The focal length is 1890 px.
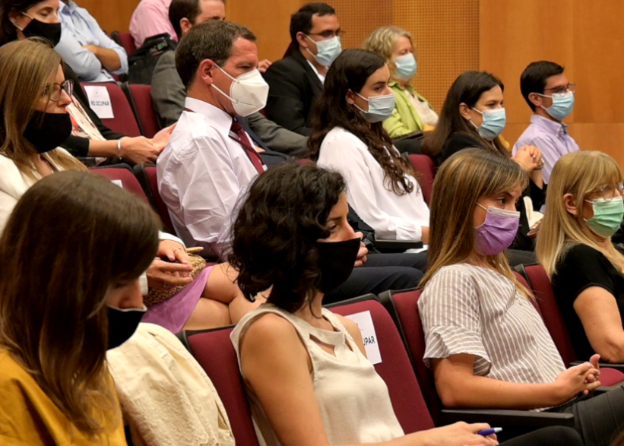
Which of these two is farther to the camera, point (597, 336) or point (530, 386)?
point (597, 336)

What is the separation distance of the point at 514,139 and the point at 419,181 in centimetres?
423

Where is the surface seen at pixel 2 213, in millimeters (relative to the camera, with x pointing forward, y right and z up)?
(4544, -745, 22)

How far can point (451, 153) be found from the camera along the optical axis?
8.06m

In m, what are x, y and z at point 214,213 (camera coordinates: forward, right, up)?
(5.64, -0.29, 0.03)

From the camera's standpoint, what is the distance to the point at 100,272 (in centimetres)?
254

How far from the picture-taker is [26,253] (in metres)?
2.51

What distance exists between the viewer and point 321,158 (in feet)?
22.6

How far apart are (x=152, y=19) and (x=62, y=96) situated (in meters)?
5.52

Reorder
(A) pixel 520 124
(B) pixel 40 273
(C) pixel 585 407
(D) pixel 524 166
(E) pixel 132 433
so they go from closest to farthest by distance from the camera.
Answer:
1. (B) pixel 40 273
2. (E) pixel 132 433
3. (C) pixel 585 407
4. (D) pixel 524 166
5. (A) pixel 520 124

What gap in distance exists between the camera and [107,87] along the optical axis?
7.84m

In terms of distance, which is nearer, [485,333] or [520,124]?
[485,333]

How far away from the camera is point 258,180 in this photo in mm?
3763

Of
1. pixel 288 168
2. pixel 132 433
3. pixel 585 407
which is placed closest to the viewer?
pixel 132 433

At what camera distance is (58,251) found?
2.50 metres

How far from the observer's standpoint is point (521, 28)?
11646 millimetres

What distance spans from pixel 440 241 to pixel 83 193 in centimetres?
250

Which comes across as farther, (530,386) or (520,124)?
(520,124)

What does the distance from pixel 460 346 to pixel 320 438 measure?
108 cm

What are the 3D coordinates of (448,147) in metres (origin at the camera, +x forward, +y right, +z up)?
(8.11, 0.59, 0.32)

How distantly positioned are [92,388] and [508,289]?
229 centimetres

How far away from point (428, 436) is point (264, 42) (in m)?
8.97

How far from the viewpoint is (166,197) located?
19.3 feet
